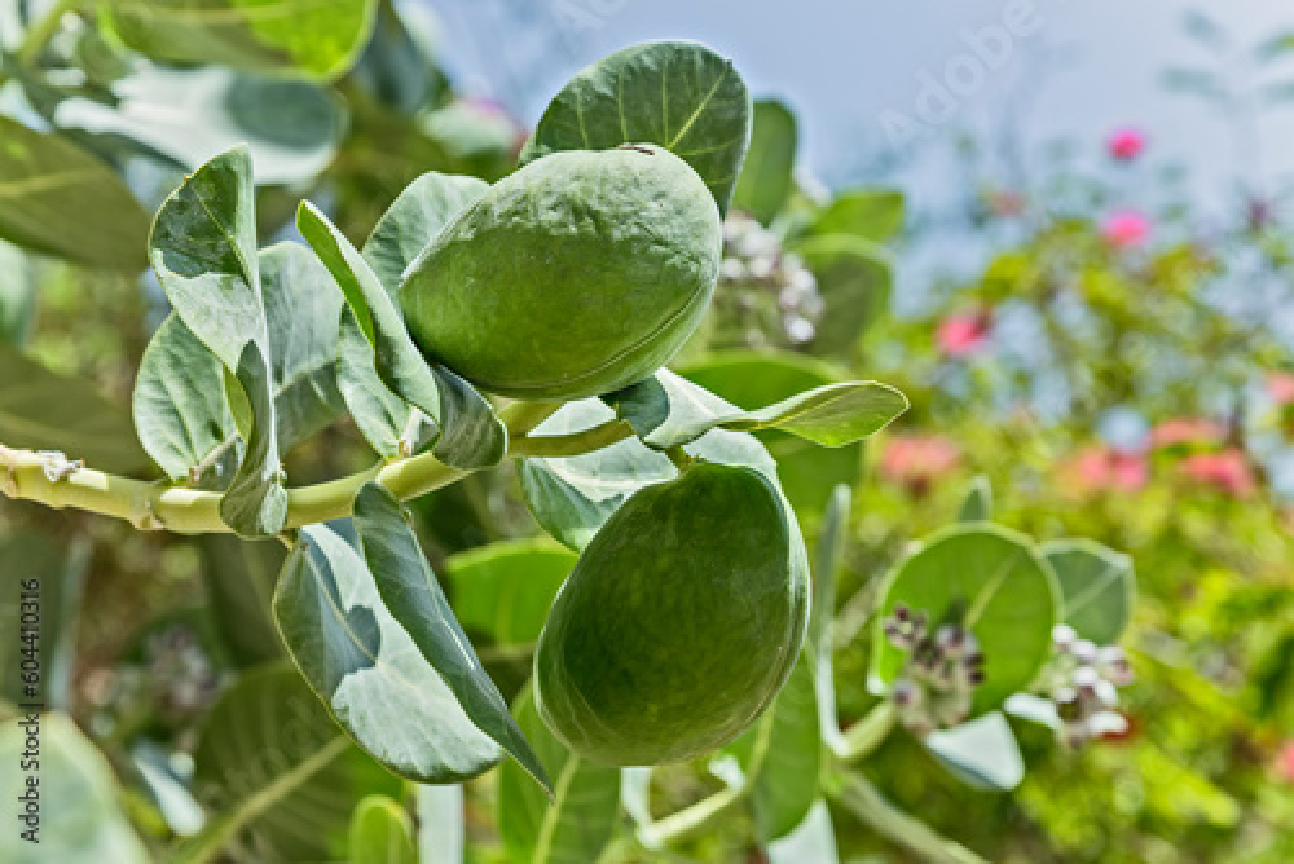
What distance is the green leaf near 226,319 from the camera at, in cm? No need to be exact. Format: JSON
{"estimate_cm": 60}

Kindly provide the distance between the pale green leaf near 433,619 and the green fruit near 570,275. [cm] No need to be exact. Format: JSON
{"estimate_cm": 12}

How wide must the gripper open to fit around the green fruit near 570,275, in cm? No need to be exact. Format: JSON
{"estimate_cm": 7}

